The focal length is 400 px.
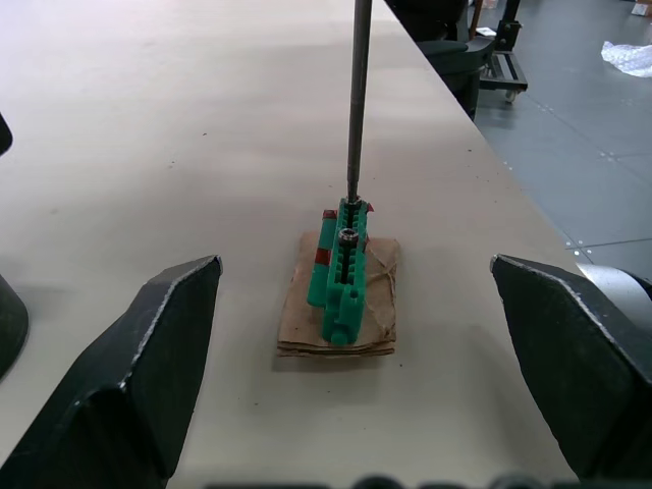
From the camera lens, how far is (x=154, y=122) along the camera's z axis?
194 mm

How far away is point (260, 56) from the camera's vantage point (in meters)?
0.265

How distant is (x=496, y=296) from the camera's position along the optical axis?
11.3cm

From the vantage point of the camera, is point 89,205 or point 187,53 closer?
point 89,205

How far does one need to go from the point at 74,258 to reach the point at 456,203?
0.128 meters

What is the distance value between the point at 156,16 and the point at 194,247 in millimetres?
295

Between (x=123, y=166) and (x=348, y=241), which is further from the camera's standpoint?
(x=123, y=166)

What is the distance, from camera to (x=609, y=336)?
6.3cm

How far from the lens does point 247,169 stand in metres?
0.163

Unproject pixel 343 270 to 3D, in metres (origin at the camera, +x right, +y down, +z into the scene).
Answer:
(0.004, 0.007, 0.097)

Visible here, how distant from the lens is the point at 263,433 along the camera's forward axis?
8.5 centimetres

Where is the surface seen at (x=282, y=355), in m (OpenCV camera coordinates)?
(-0.010, 0.028, 0.098)

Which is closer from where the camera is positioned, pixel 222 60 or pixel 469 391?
pixel 469 391

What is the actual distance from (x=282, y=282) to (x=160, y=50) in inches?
9.13

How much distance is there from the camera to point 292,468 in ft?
0.263

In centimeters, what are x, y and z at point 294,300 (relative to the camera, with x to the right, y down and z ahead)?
(-0.8, 1.6, 10.8)

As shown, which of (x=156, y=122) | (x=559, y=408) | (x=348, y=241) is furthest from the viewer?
(x=156, y=122)

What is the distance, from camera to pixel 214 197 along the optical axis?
14.9cm

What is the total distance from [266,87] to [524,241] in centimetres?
16.1

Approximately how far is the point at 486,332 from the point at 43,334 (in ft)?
0.375

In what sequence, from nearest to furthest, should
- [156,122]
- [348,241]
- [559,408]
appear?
[559,408]
[348,241]
[156,122]

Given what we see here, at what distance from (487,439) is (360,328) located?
0.117ft

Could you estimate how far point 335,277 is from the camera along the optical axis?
9.3cm
